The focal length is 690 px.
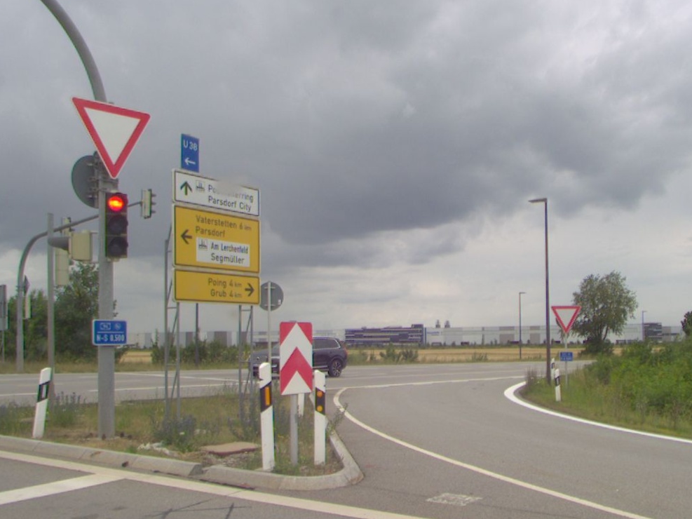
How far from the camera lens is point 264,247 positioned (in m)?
16.2

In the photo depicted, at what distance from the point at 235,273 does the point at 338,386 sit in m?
11.5

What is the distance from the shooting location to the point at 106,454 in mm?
8298

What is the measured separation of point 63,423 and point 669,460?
9.17 meters

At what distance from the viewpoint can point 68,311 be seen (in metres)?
40.3

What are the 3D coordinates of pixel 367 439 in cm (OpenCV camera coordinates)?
(34, 259, 1015)

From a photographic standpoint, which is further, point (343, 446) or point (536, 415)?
point (536, 415)

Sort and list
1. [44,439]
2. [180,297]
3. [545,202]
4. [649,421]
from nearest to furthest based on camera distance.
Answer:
[44,439] → [180,297] → [649,421] → [545,202]

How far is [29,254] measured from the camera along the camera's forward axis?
1234 inches

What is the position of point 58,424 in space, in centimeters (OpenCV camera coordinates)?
(-458, 255, 1119)

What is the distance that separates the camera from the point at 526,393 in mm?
22772

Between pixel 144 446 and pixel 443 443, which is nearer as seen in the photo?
pixel 144 446

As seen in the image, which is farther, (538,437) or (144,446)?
(538,437)

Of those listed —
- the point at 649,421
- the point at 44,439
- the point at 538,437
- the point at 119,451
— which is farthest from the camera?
the point at 649,421

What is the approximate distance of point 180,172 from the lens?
12.9 meters

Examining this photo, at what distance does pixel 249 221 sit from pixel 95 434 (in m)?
5.25

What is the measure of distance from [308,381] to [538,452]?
3.62 m

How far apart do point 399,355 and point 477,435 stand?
49.7m

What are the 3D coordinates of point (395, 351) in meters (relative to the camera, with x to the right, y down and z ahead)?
(4.49, 7.83, 60.73)

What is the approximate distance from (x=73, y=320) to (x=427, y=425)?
32.5 metres

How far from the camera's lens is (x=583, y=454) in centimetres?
907

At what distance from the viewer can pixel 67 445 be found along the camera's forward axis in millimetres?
8859

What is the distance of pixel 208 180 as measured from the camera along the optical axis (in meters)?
13.3
